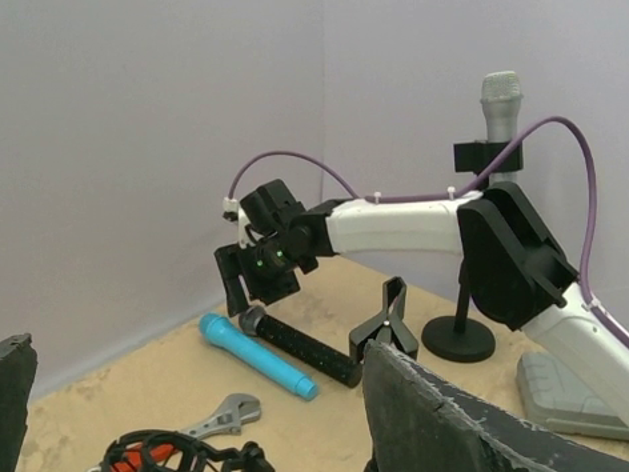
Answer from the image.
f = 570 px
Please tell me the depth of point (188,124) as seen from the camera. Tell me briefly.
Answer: Somewhere near 898 millimeters.
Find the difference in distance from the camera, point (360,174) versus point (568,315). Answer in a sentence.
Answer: Point (360,174) is 566 millimeters farther back.
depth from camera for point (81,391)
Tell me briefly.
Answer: Approximately 810 millimeters.
